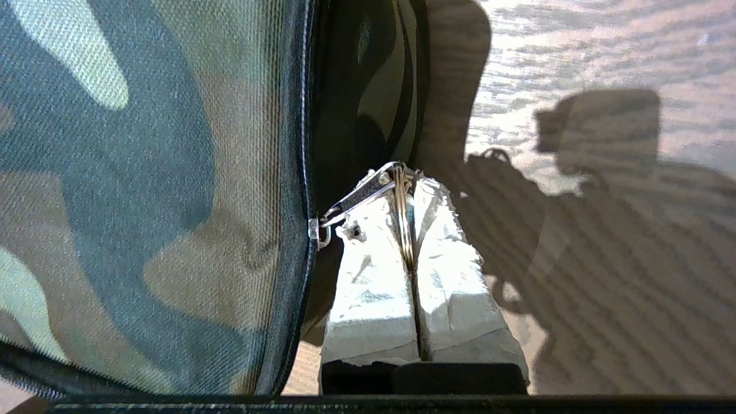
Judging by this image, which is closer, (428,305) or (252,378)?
(428,305)

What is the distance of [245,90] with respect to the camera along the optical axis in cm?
9.4

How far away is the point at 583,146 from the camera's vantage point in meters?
0.217

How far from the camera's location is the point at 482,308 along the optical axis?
2.95 inches

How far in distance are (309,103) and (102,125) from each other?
6.5cm

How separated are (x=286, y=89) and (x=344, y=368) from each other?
6.5 centimetres

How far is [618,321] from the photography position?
0.758 feet

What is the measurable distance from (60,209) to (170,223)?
4.5 centimetres

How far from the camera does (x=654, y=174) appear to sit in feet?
0.685

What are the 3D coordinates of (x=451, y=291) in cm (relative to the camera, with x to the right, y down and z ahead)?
(1.7, 1.7, 7.8)

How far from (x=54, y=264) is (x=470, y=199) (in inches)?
8.40

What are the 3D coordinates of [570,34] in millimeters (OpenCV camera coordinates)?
(112, -97, 206)

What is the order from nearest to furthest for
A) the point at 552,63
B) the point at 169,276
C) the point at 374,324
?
the point at 374,324, the point at 169,276, the point at 552,63

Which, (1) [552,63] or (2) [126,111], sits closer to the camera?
(2) [126,111]

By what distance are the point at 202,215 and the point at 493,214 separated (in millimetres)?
186

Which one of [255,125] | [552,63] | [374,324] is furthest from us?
[552,63]

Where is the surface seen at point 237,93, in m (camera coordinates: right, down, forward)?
(-0.034, -0.030, 0.095)

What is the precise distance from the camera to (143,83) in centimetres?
10.2

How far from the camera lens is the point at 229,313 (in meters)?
0.112

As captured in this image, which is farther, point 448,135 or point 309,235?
point 448,135

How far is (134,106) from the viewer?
0.104m

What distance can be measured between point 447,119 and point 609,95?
90 millimetres

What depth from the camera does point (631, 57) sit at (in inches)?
7.87
